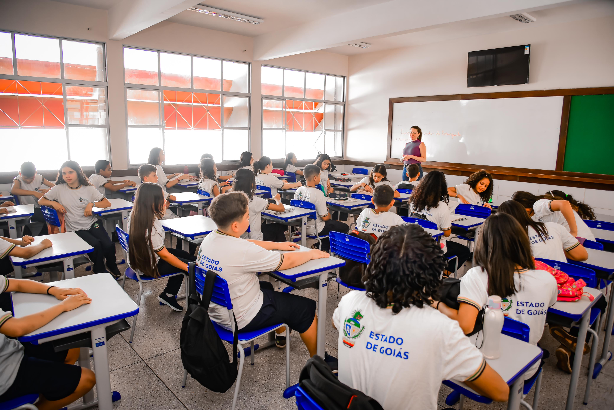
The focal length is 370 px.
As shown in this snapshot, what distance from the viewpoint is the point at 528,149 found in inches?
258

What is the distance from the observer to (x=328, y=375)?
105 cm

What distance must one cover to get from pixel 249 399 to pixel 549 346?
2.26 m

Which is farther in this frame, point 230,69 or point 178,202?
point 230,69

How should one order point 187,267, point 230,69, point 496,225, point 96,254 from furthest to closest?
point 230,69
point 96,254
point 187,267
point 496,225

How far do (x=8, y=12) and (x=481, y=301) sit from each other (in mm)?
6653

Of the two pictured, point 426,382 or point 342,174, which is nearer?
point 426,382

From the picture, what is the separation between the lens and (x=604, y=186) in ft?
19.0

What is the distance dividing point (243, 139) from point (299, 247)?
574 centimetres

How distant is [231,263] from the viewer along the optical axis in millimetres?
1934

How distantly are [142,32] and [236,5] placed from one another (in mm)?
1786

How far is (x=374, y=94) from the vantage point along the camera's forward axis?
8.88 metres

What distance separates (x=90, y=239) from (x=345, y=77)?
24.6 ft

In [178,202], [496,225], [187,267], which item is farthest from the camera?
[178,202]

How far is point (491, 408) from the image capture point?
2.11 metres

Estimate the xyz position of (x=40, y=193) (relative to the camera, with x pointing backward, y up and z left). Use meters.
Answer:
(-4.64, 0.14, 3.34)

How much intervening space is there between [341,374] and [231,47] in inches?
286

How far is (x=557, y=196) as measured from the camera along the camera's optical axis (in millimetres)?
3113

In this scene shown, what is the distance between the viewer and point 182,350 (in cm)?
181

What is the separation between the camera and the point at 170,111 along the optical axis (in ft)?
22.4

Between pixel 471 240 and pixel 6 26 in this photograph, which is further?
pixel 6 26

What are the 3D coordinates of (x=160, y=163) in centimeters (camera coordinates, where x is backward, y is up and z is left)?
(-589, 66, 233)

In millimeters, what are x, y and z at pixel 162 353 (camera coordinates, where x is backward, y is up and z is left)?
(-2555, -1027, 993)
